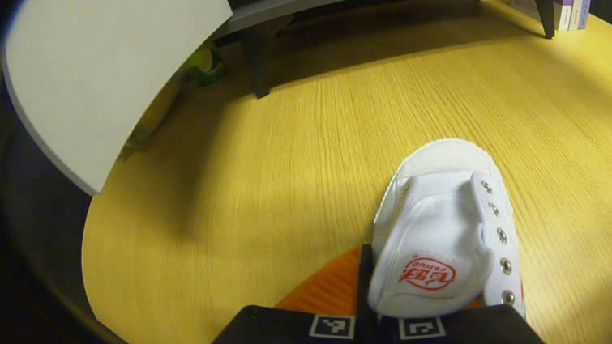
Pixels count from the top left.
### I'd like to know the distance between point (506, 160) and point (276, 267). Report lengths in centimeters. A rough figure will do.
21 cm

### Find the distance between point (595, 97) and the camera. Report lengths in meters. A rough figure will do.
0.14 m

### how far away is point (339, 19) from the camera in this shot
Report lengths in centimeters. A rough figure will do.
43 cm

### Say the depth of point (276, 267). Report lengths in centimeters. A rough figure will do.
19 cm

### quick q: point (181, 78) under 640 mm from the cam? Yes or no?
yes

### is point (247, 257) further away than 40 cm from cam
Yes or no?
no

